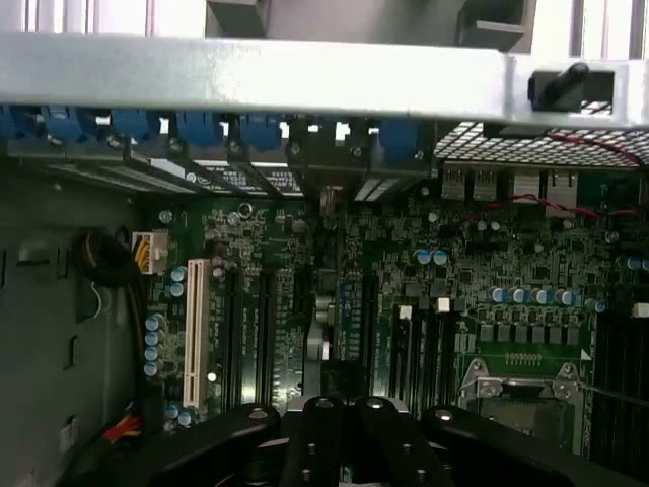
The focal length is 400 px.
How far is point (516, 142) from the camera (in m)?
0.17
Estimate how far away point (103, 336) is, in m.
0.21
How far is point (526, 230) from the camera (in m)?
0.24
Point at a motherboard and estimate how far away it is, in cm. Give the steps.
Position in the image: (453, 301)
Opposite edges: (149, 296), (596, 323)
Apparent size = sqrt((596 - 149)**2 + (323 - 296)**2) = 448 px
True size ~ 27.2 cm
Depth = focal length * true size / apparent size = 400 * 27.2 / 448 = 24.3 cm
